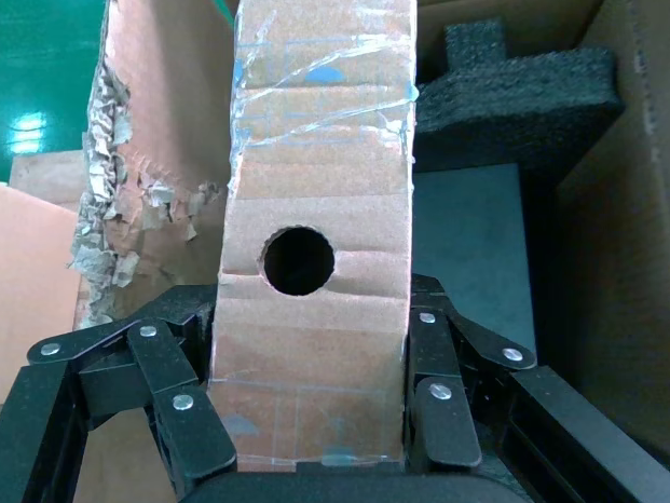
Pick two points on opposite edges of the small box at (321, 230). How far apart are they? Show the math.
Actual size ≈ 5.1 cm
Endpoints: (224, 228), (411, 232)
Size in pixels = √((411 - 224)² + (232 - 228)²) = 187 px
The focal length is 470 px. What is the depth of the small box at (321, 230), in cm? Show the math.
Depth = focal length × actual size / size in pixels = 470 × 5.1 / 187 = 12.8 cm
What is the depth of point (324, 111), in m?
0.131
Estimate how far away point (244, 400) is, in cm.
12.5
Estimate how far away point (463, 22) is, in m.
0.347
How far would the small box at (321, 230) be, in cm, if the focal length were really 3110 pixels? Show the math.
Depth = focal length × actual size / size in pixels = 3110 × 5.1 / 187 = 84.8 cm
